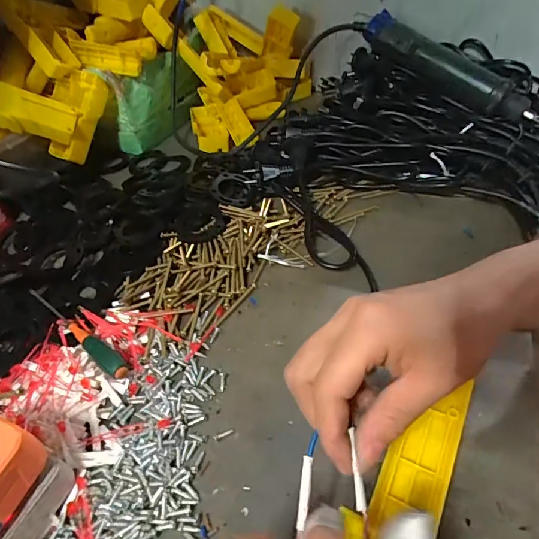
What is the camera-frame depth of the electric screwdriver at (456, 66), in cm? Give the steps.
Opposite edges: (366, 24), (525, 114)
Real span across the line of sight ≈ 22.8 cm
Span in pixels = √((525 - 366)² + (114 - 24)²) = 183 px
Focal length ≈ 410 px
Distance from the camera = focal length × real span / span in pixels = 410 × 22.8 / 183 = 51.1 cm
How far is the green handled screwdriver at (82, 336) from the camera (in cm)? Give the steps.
Opposite edges: (31, 289), (121, 379)
Real span across the line of sight ≈ 10.9 cm
Span in pixels = √((121 - 31)² + (379 - 289)²) = 127 px
Distance from the camera = focal length × real span / span in pixels = 410 × 10.9 / 127 = 35.2 cm
